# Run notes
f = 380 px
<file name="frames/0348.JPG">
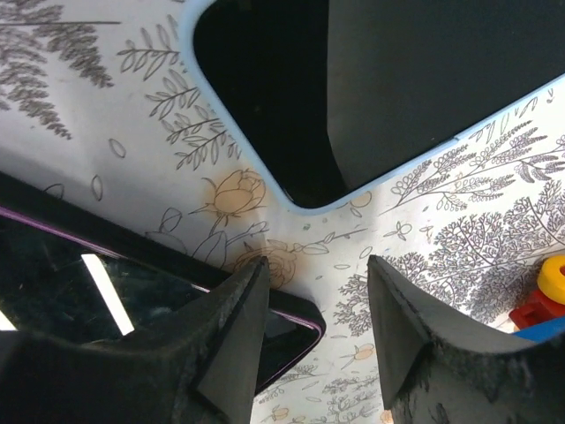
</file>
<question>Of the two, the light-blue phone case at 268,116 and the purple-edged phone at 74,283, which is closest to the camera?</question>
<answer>light-blue phone case</answer>
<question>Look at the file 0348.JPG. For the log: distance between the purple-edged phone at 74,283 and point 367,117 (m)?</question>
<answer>0.107</answer>
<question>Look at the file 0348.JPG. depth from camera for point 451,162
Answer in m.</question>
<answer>0.145</answer>
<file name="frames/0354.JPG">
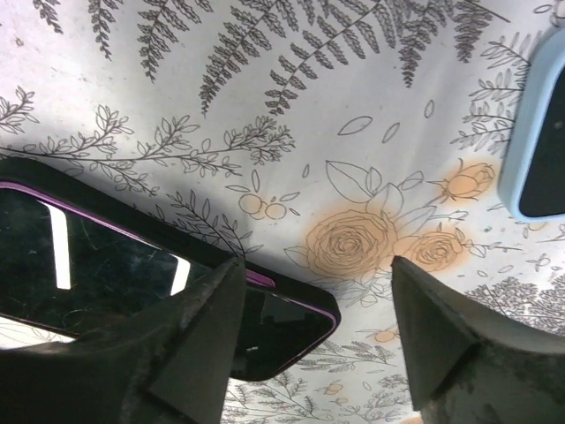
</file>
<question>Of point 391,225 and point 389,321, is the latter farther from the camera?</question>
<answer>yes</answer>
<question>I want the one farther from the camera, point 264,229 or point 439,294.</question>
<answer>point 264,229</answer>
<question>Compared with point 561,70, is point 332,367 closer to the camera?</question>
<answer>no</answer>
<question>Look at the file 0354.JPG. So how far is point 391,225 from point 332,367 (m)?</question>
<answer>0.113</answer>
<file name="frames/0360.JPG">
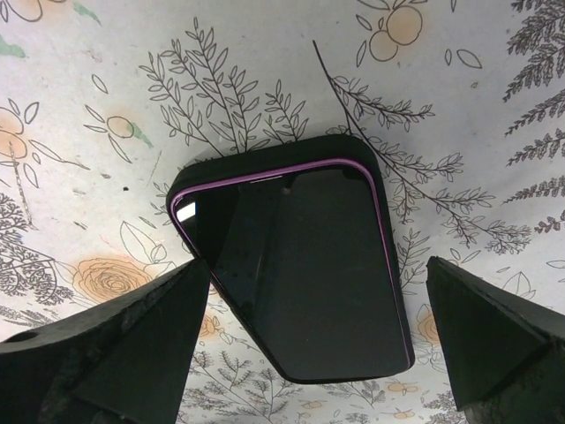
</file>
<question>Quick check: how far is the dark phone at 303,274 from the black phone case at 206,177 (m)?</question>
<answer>0.056</answer>
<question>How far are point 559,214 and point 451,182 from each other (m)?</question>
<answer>0.048</answer>
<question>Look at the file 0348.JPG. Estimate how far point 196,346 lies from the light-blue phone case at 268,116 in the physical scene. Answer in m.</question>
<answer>0.063</answer>
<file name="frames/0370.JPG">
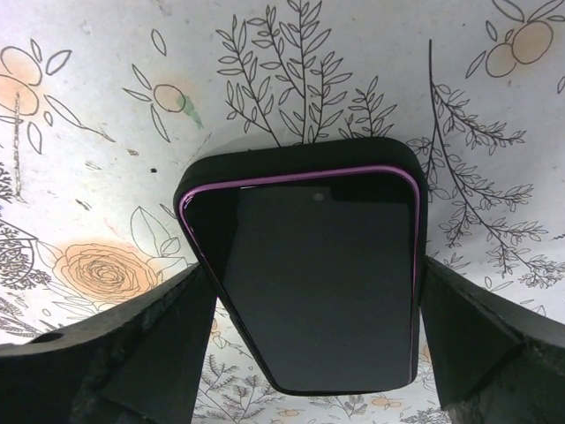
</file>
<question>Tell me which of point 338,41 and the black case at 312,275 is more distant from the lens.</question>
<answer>black case at 312,275</answer>
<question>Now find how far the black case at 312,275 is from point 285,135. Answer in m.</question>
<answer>0.049</answer>
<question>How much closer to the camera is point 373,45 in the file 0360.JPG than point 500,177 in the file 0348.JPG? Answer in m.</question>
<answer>0.050</answer>
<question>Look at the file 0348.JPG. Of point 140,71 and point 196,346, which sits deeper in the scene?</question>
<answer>point 140,71</answer>
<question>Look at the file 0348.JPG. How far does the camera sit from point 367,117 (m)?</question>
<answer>0.112</answer>
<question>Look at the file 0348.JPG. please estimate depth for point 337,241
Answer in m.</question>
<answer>0.157</answer>
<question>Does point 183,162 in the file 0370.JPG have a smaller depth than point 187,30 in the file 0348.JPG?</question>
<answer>no</answer>
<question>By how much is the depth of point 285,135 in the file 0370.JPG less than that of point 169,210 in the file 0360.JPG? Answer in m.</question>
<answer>0.027</answer>
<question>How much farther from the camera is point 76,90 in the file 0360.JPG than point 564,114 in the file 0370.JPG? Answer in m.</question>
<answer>0.024</answer>
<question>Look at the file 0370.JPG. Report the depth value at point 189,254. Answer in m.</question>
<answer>0.150</answer>
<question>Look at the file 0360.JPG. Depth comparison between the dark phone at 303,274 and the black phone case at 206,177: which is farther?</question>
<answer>dark phone</answer>
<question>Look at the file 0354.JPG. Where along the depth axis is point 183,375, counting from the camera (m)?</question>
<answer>0.087</answer>
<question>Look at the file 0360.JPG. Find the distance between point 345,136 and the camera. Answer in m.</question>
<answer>0.124</answer>
